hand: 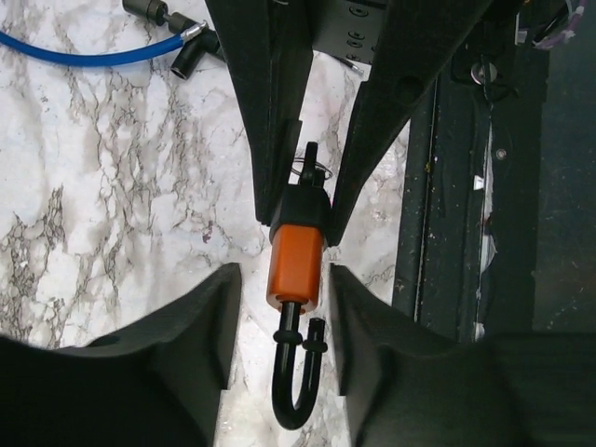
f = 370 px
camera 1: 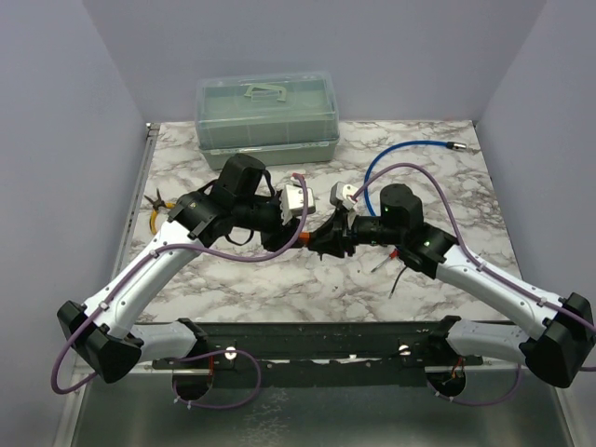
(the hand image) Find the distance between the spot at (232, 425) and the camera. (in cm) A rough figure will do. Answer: 38 centimeters
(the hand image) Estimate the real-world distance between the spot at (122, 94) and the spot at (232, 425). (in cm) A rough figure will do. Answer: 38 centimeters
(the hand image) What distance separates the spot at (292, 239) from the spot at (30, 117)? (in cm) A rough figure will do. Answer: 43 centimeters
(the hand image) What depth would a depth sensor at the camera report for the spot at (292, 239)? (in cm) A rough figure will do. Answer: 13 centimeters
